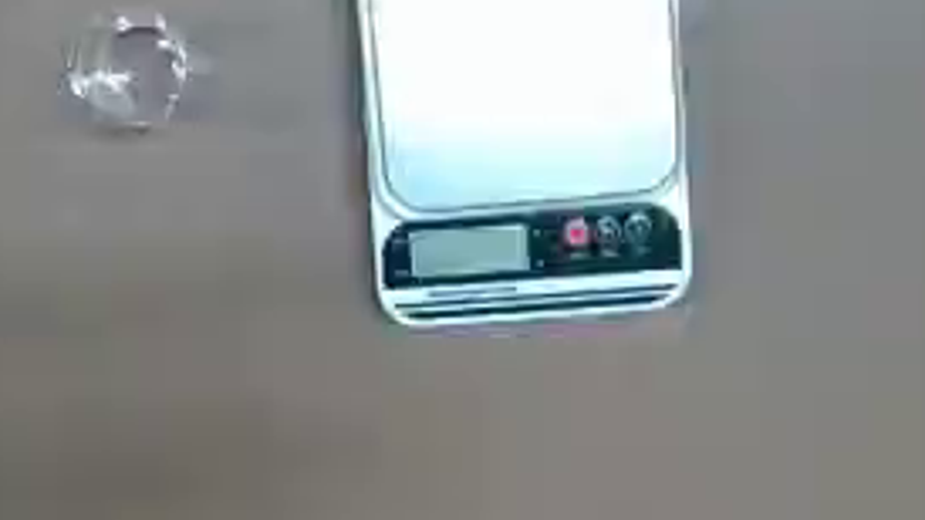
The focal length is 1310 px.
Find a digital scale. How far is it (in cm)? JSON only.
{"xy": [521, 82], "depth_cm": 58.8}
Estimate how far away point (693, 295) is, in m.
0.629
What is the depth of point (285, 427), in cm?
63.4
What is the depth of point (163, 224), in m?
0.626
